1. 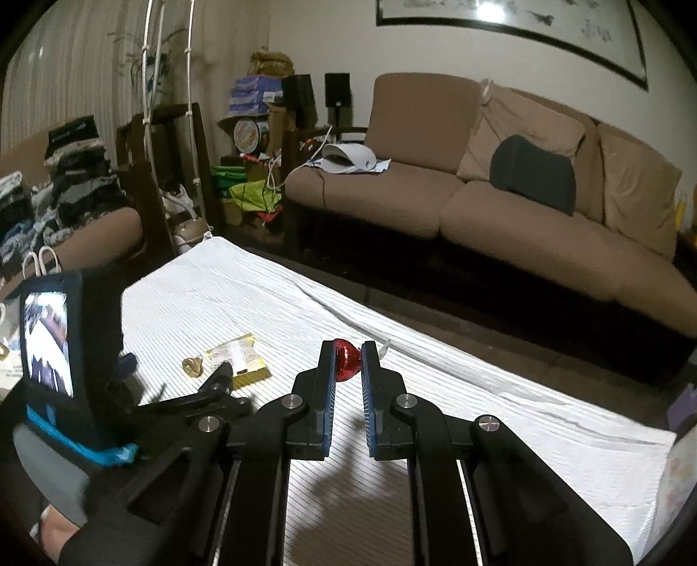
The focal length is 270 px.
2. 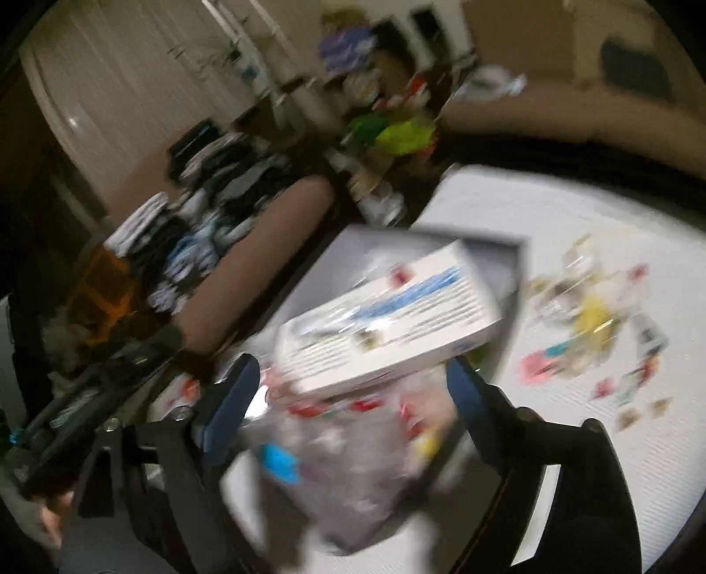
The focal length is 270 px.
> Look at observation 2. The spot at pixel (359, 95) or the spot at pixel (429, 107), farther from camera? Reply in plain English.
Of the spot at pixel (359, 95) and the spot at pixel (429, 107), the more remote from the camera is the spot at pixel (359, 95).
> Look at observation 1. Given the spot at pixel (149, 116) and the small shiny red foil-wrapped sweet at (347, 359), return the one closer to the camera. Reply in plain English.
Of the spot at pixel (149, 116) and the small shiny red foil-wrapped sweet at (347, 359), the shallower in depth is the small shiny red foil-wrapped sweet at (347, 359).
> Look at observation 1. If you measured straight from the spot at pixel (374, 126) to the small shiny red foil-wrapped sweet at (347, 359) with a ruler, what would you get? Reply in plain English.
The direct distance between the spot at pixel (374, 126) and the small shiny red foil-wrapped sweet at (347, 359) works out to 56.9 inches.
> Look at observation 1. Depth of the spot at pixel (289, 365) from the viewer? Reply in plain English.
Measured from the camera, the spot at pixel (289, 365) is 10.3 inches away.
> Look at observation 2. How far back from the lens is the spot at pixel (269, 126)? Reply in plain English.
The image puts the spot at pixel (269, 126) at a depth of 41.0 inches.
